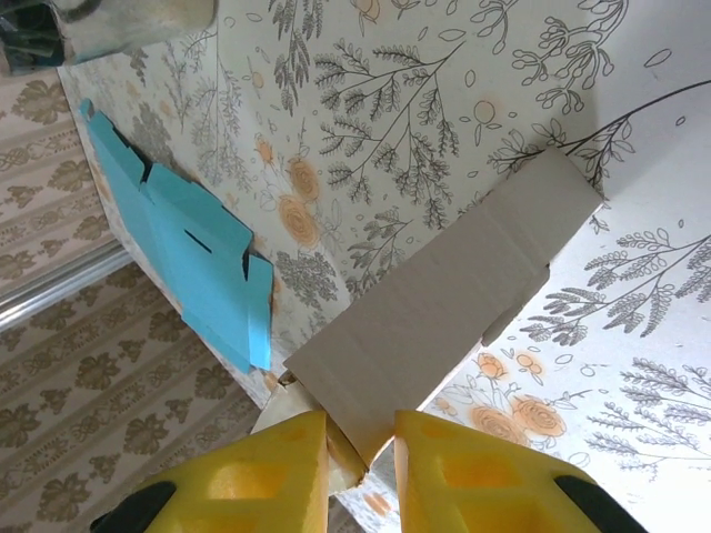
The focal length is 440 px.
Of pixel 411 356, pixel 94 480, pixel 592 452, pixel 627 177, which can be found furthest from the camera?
pixel 94 480

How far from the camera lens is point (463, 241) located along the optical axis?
0.414ft

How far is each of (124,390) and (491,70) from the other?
0.80m

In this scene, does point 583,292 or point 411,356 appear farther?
point 583,292

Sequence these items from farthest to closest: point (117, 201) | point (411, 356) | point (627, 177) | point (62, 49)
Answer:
point (117, 201) → point (62, 49) → point (627, 177) → point (411, 356)

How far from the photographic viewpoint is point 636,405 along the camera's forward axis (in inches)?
7.64

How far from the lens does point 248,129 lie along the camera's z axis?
293 mm

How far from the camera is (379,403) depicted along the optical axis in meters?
0.10

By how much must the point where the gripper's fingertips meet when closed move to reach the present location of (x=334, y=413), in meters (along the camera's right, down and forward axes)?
(-0.006, -0.003, 0.002)

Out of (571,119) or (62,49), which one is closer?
(571,119)

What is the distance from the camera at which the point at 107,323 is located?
795mm

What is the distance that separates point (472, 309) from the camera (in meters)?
0.12

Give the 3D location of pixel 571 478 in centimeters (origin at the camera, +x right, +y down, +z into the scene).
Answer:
(3.1, 3.1, 6.2)

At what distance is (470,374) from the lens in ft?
0.88

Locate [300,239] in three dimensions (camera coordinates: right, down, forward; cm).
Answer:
(-4.3, -2.0, 32.3)

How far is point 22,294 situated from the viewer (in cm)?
74.6

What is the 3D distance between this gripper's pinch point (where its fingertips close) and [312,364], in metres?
0.02

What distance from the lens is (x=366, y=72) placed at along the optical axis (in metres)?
0.20

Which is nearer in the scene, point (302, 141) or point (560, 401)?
point (560, 401)

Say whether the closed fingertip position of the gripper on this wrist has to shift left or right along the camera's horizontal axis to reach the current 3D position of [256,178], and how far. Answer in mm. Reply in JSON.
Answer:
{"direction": "left", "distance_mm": 77}

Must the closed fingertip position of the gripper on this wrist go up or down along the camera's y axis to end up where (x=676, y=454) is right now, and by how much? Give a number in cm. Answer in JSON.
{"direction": "down", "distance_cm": 4.9}

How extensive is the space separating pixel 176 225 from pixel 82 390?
48.6 centimetres

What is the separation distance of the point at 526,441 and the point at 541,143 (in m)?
0.19

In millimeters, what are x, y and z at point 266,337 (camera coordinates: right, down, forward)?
(-103, 79, 484)

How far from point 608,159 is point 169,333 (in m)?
0.82

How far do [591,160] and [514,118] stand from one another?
0.03 meters

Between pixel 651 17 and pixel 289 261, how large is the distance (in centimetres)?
28.1
